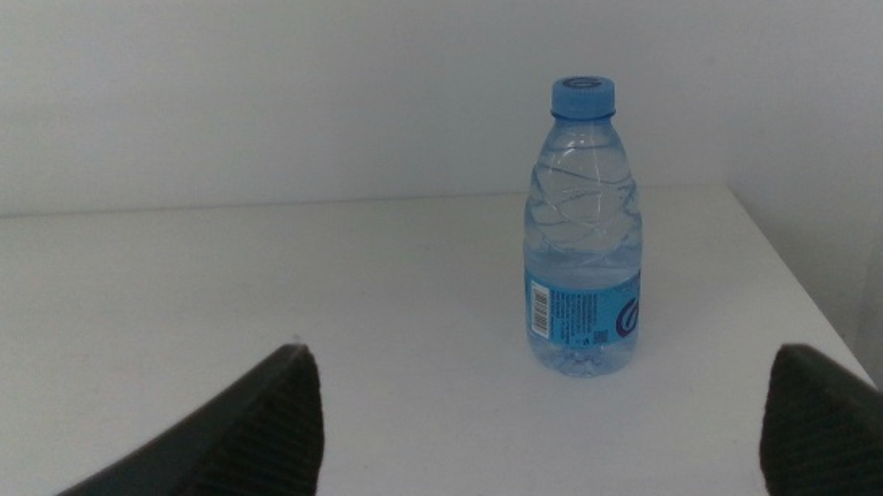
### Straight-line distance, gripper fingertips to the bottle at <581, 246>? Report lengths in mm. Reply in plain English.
The bottle at <581, 246> is located 274 mm from the end effector's fingertips.

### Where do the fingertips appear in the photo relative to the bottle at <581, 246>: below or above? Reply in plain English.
In the photo, the fingertips are below the bottle at <581, 246>.

